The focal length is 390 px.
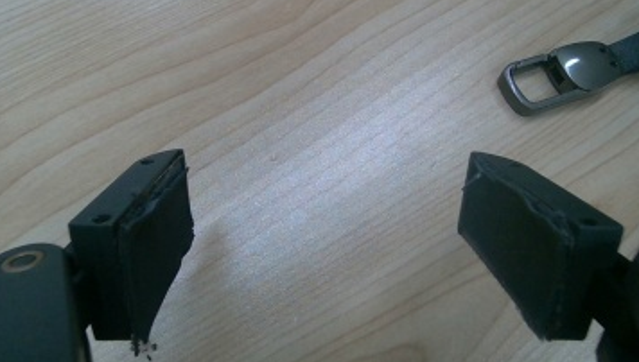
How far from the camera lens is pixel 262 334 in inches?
4.45

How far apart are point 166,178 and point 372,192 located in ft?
0.225

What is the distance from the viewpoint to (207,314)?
114 millimetres

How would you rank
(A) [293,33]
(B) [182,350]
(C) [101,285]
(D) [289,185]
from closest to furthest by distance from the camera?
1. (C) [101,285]
2. (B) [182,350]
3. (D) [289,185]
4. (A) [293,33]

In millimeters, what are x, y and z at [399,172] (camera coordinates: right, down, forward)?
(27, -3, 135)

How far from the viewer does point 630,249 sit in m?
0.132

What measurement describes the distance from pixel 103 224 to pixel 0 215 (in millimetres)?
82

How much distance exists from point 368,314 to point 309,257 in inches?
0.97

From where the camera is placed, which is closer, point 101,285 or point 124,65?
point 101,285

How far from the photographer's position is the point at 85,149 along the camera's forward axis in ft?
0.423

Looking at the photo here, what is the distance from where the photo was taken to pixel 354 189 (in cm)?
13.2

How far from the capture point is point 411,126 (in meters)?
0.143

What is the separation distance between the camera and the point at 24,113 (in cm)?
13.2

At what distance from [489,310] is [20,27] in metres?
0.196

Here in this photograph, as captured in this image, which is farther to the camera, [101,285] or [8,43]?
[8,43]

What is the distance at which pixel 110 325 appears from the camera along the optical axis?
2.78 inches

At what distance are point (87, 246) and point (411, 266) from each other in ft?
0.301

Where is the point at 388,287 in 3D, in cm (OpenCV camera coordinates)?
(2.1, 3.3, 12.1)

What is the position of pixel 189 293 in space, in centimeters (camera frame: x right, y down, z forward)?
(-3.9, 3.4, 11.5)

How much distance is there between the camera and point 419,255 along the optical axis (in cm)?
12.5

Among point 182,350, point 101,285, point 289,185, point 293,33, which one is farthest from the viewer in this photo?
point 293,33

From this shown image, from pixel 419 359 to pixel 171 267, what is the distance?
0.075 meters
